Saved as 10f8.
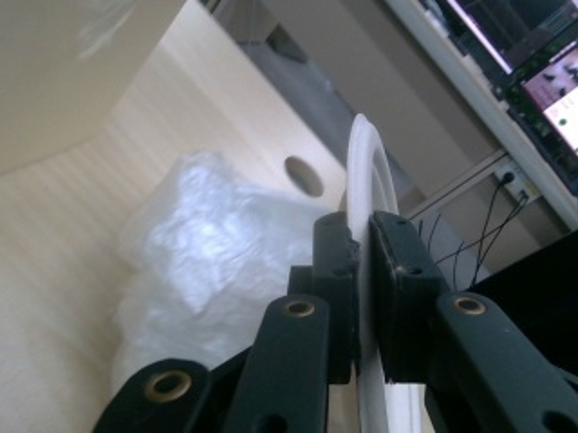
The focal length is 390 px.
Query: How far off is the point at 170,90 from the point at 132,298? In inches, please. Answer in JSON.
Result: {"value_in": 7.6}
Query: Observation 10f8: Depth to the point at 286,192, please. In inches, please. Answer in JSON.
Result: {"value_in": 13.4}
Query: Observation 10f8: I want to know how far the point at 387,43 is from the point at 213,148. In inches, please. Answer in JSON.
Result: {"value_in": 47.6}
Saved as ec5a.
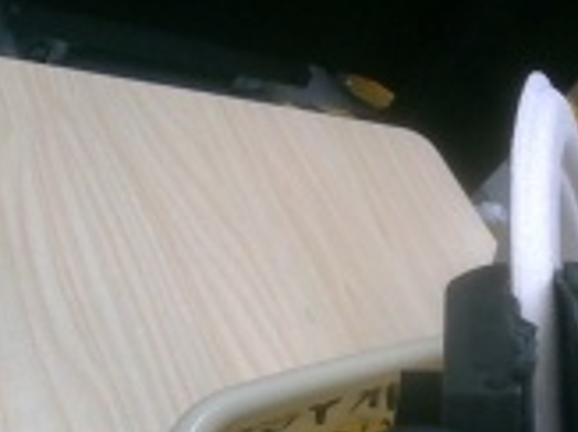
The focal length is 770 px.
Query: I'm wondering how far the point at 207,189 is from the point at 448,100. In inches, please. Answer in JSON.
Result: {"value_in": 39.4}
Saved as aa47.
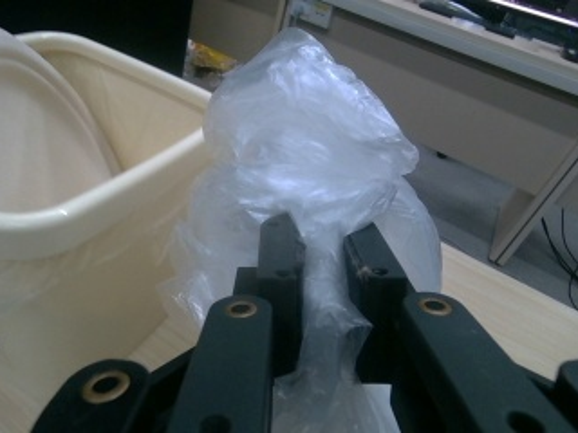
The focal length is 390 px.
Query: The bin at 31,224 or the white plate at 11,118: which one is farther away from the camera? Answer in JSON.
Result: {"value": "white plate"}
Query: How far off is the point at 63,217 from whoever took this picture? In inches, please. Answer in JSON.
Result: {"value_in": 5.6}
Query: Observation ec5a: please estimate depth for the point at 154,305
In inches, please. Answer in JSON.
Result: {"value_in": 15.3}
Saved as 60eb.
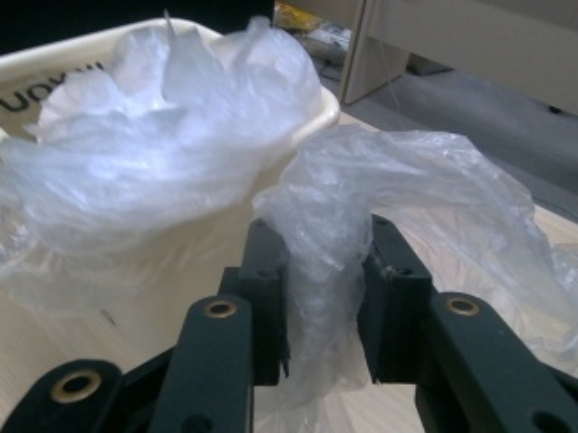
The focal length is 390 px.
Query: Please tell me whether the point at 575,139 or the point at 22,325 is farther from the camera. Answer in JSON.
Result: {"value": "point at 575,139"}
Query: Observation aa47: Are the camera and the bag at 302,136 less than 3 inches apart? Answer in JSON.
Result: {"value": false}
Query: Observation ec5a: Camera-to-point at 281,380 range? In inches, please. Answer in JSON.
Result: {"value_in": 7.6}
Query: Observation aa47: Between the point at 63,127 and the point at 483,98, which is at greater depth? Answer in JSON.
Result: {"value": "point at 483,98"}
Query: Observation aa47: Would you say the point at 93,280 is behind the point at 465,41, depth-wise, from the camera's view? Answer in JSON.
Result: {"value": false}
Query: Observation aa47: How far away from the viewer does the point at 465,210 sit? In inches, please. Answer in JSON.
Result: {"value_in": 69.3}
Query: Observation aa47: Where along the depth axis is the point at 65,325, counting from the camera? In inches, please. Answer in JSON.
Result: {"value_in": 7.1}
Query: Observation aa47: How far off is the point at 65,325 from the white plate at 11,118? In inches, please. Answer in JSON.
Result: {"value_in": 4.3}
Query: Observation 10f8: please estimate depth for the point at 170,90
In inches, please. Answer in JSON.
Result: {"value_in": 12.6}
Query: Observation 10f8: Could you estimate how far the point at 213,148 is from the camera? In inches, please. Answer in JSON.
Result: {"value_in": 12.3}
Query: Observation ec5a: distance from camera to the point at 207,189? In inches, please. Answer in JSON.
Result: {"value_in": 18.3}
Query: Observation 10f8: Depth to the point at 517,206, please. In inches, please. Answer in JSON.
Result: {"value_in": 51.8}
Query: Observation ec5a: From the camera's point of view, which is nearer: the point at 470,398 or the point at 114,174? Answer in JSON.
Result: {"value": "point at 470,398"}
